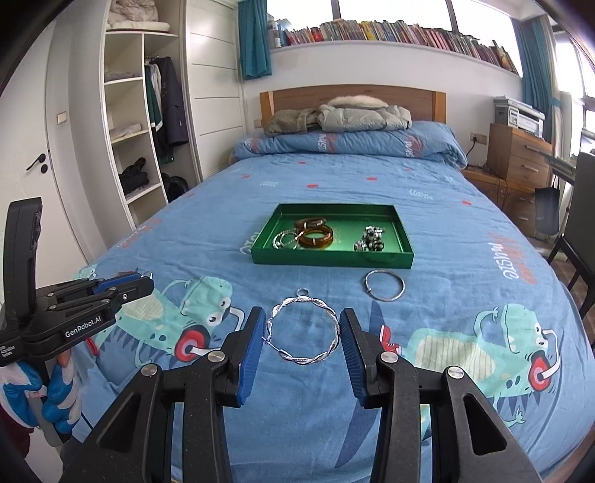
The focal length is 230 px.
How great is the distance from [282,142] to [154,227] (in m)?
1.034

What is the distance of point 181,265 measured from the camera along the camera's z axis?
0.459 metres

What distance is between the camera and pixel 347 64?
4.466 ft

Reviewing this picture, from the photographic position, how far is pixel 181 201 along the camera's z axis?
84.9 cm

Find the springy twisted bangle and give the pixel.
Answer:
(304,336)

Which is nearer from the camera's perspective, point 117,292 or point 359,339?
point 359,339

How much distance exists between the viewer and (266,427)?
0.651 ft

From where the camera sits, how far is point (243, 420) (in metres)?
0.206

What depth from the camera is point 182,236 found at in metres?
0.573

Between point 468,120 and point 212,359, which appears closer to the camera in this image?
point 212,359

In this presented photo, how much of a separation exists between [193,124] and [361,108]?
3.830 feet

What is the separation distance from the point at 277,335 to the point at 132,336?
0.884 ft

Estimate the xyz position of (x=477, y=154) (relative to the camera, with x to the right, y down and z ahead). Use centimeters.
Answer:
(150.9, -86.4, 142.0)

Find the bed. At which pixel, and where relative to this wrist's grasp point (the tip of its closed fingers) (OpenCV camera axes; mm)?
[446,230], offset (358, -93, 363)

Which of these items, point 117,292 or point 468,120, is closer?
point 117,292

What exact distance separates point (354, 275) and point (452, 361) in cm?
21.4

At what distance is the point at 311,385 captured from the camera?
239 mm

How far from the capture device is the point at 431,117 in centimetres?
136.4

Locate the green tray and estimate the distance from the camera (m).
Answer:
(331, 258), 0.401 m

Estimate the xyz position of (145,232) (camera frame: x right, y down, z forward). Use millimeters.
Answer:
(-540, -74, 653)
